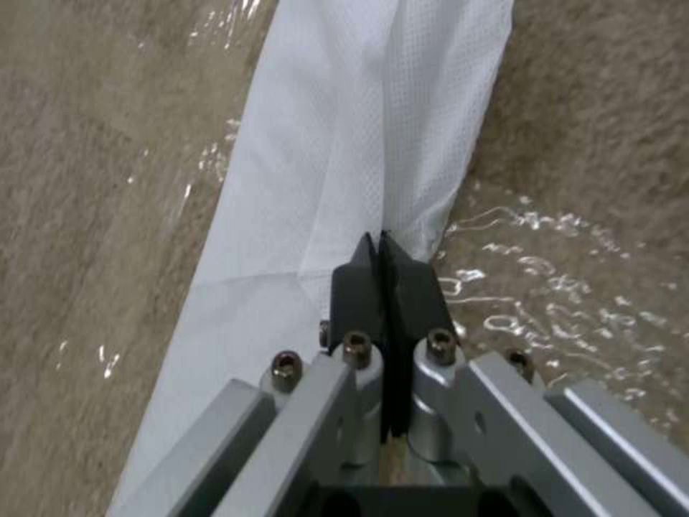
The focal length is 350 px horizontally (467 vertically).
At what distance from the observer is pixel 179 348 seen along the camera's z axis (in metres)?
0.149

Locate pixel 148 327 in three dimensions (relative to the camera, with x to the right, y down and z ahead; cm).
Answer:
(-8.7, 2.3, 15.4)

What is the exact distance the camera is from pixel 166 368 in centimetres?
14.9

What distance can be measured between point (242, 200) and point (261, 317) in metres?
0.040

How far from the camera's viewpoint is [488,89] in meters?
0.124

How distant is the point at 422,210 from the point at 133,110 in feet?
0.508

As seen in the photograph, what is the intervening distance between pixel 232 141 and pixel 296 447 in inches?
4.82

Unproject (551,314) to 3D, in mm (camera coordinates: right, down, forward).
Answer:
(65, 13, 109)

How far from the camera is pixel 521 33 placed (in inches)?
4.98

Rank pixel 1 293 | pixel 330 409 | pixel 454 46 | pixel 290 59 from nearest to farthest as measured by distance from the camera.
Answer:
pixel 330 409 → pixel 454 46 → pixel 290 59 → pixel 1 293

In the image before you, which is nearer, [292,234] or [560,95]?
[560,95]

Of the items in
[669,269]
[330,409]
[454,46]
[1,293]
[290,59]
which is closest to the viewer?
[330,409]

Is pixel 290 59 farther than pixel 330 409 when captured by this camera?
Yes

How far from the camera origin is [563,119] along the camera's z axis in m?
0.117

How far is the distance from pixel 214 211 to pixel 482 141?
0.113 metres

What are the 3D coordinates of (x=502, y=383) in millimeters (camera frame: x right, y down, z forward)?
(33, 20, 74)

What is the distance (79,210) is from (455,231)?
18.7cm

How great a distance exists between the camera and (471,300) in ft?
0.388

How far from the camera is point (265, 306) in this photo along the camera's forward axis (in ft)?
0.473

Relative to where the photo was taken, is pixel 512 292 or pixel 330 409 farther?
pixel 512 292

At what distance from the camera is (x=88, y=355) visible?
161 mm

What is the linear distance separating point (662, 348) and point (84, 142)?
0.258 m

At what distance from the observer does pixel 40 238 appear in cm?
18.7
